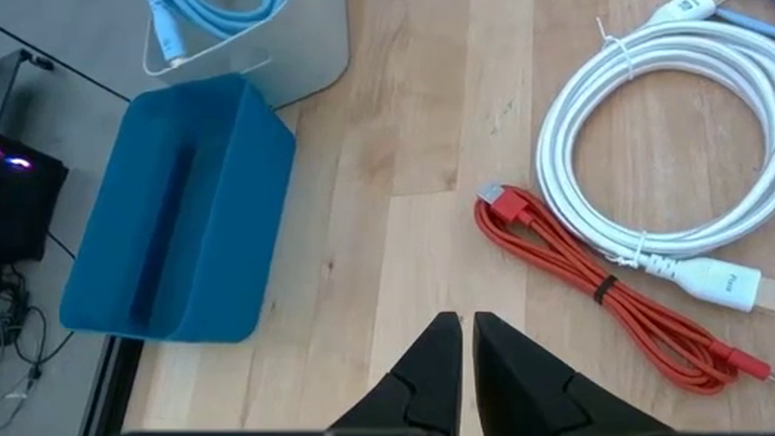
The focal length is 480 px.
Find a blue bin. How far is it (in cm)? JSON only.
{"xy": [166, 284], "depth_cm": 38.4}
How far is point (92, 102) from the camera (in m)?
2.183
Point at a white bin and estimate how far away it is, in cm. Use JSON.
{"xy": [287, 52], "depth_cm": 35.6}
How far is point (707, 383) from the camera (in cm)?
20.9
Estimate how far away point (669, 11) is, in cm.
27.1
